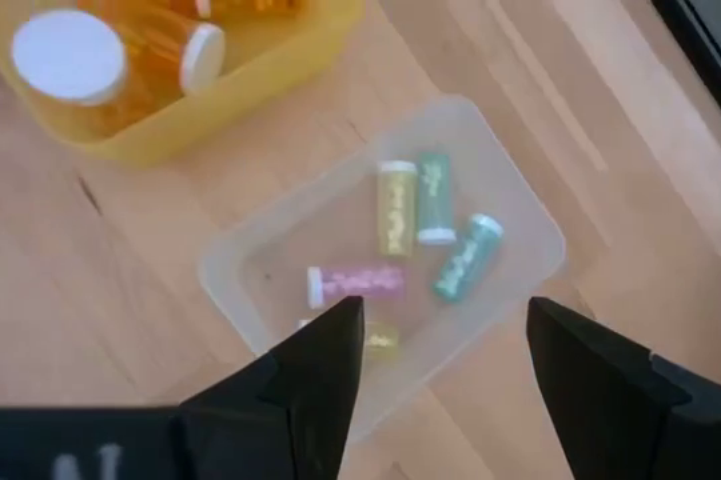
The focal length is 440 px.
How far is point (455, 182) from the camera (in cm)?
32.8
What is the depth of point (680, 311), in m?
0.375
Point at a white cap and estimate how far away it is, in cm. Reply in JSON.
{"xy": [202, 66], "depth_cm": 24.6}
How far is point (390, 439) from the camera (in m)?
0.293
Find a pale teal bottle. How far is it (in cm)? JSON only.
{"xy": [465, 267], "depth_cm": 31.1}
